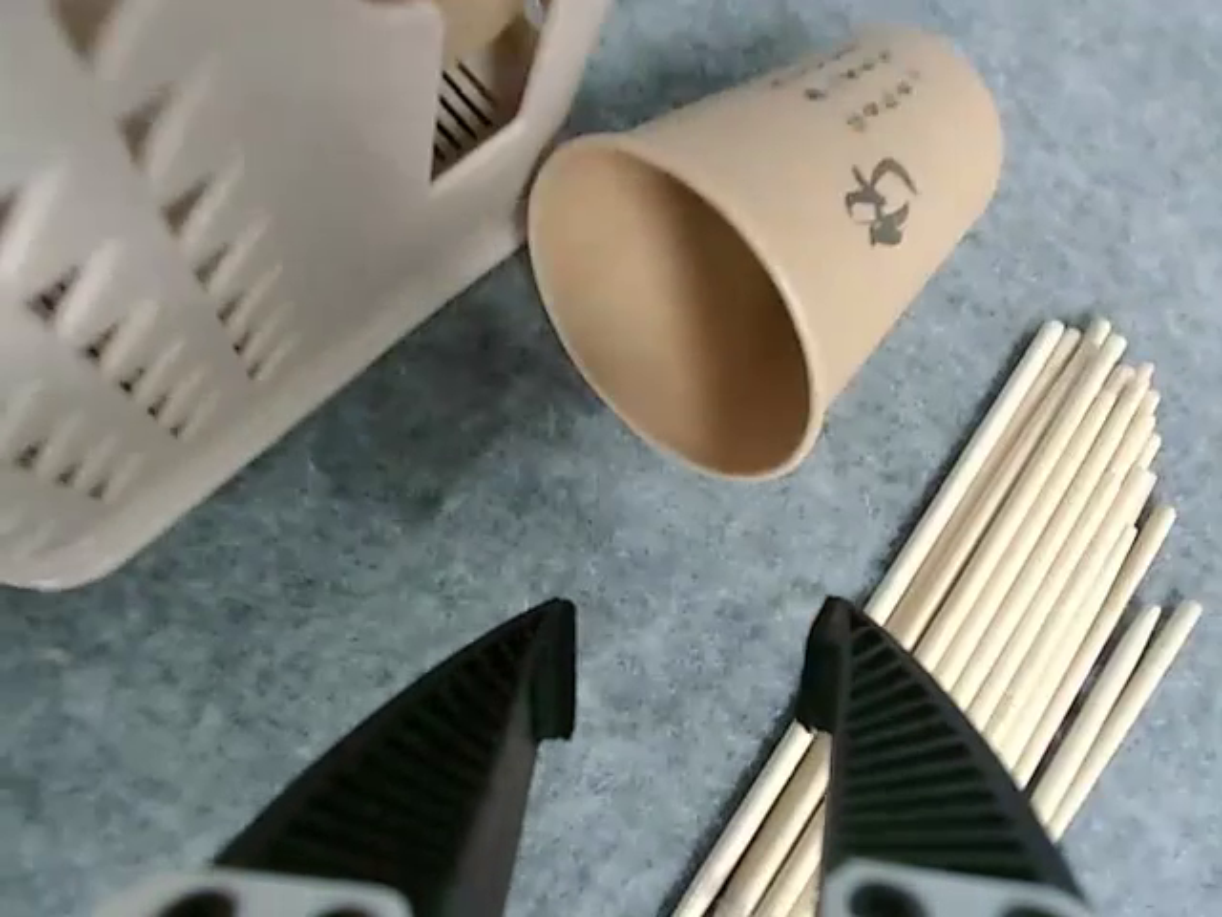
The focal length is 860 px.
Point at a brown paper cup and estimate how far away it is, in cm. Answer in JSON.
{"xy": [757, 230], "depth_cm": 14.1}
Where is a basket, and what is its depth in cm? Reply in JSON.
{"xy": [249, 190], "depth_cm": 10.1}
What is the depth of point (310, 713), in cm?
17.2
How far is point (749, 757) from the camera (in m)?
0.198
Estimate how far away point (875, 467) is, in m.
0.222
